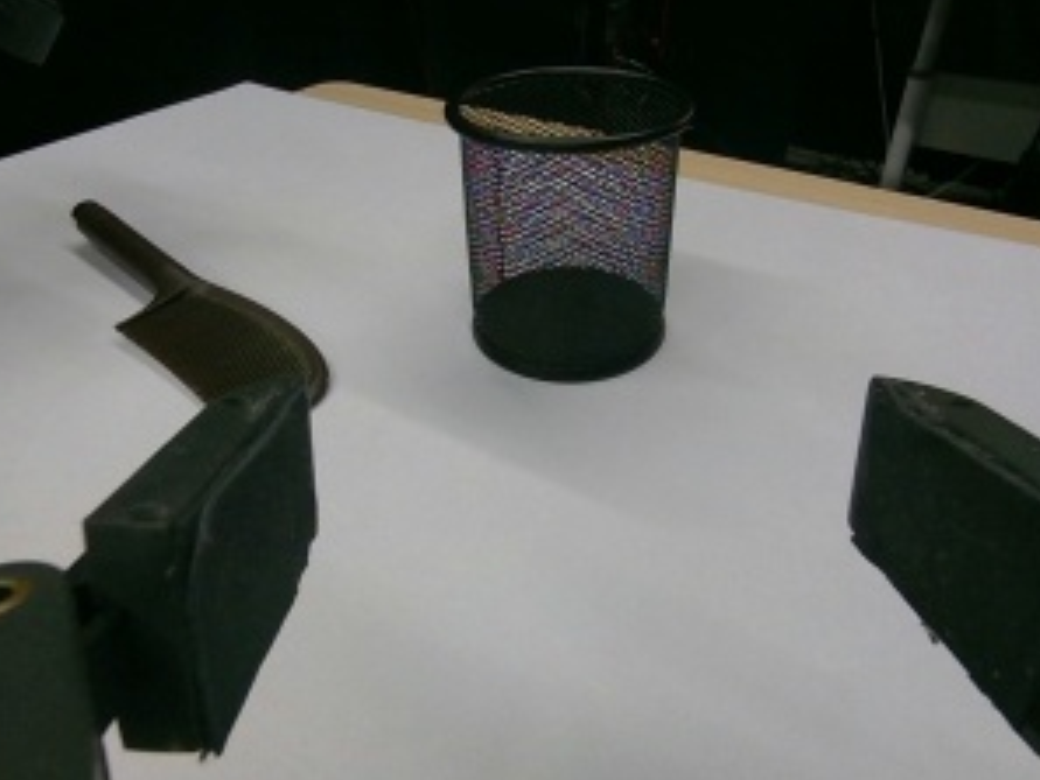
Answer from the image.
Which direction, right or left in the image, do you nudge the cup to move it farther from the handle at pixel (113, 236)? Answer in JSON.
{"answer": "right"}

In a depth map coloured red for near and blue for far, would the handle be bluer than the cup? Answer in JSON.
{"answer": "yes"}

Which side of the cup, right or left from the camera's view, is nearer to the handle for a hand to reach in? Answer in JSON.
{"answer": "left"}

